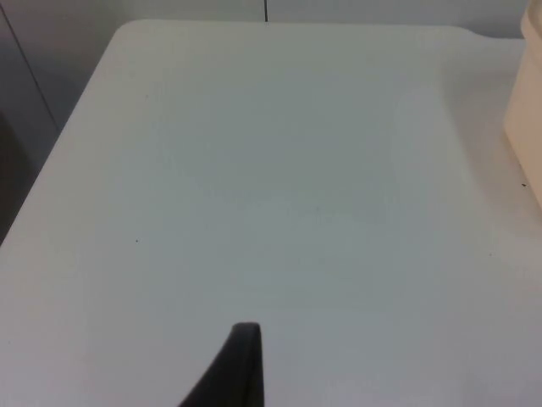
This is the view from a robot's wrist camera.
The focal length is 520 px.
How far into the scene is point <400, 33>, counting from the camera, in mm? About 732 millimetres.
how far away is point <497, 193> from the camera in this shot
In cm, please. About 52.0 centimetres.
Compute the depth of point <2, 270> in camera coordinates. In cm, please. About 46.4 centimetres.
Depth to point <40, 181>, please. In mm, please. About 542 millimetres.
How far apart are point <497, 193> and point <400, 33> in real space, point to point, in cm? About 31.8 centimetres.
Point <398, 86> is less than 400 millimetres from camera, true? Nope.
